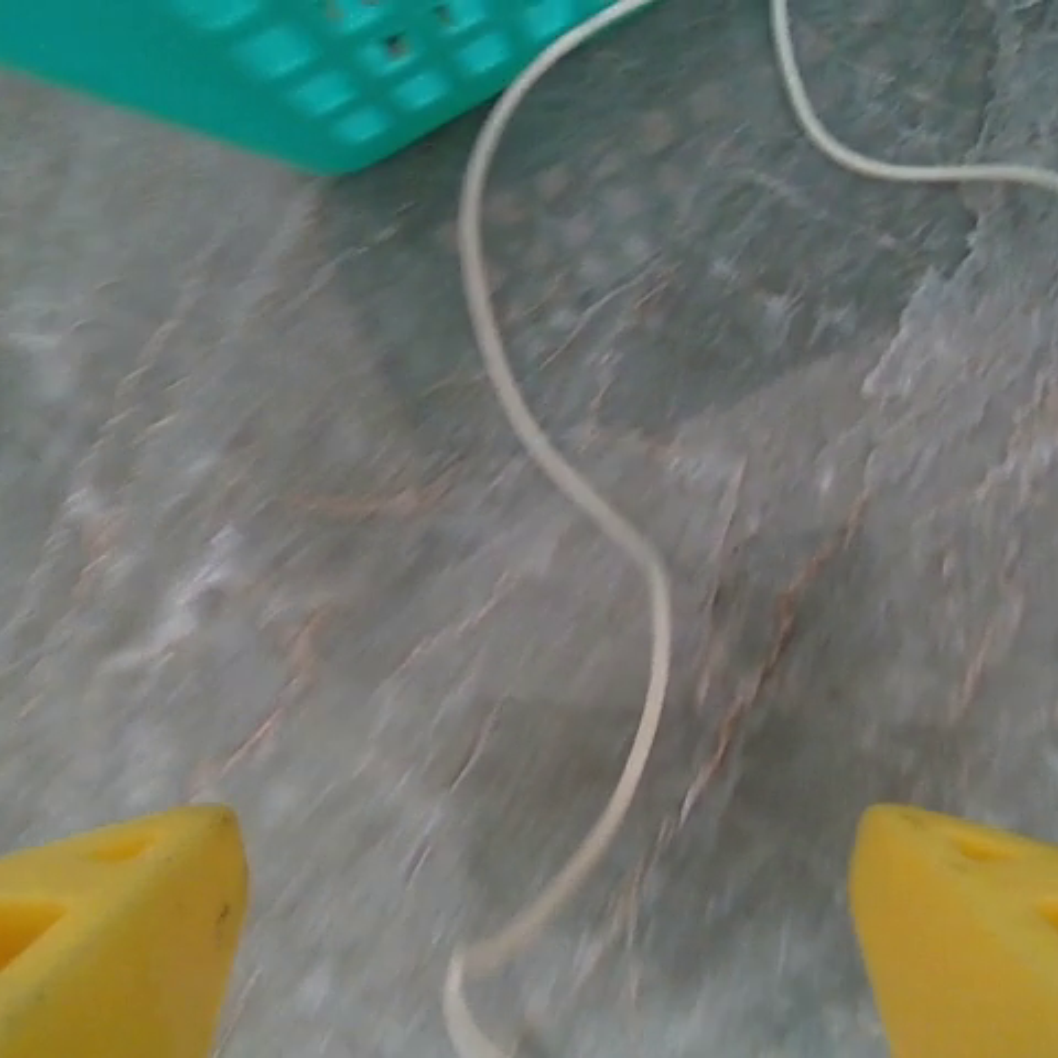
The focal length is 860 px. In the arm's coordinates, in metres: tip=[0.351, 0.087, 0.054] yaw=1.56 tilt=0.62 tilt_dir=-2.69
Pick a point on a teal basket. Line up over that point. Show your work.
Teal basket: pixel (325, 87)
Where the gripper would land: (625, 777)
Offset right in the image: about -0.032 m
Offset up in the image: about 0.094 m
Image right, in the arm's axes = (cos(yaw), sin(yaw)) = (cos(1.56), sin(1.56)) = (0.011, 1.000)
Image up, in the arm's axes = (-sin(yaw), cos(yaw)) = (-1.000, 0.011)
Move = offset right * image right + offset up * image up = -0.032 * (0.011, 1.000) + 0.094 * (-1.000, 0.011) = (-0.094, -0.031) m
Goal = tip + move = (0.351, 0.087) + (-0.094, -0.031) = (0.257, 0.056) m
Length of the move = sqrt((-0.094)^2 + (-0.031)^2) = 0.099 m
Lined up to begin with (within 0.02 m)? 0.099 >= 0.02, so no
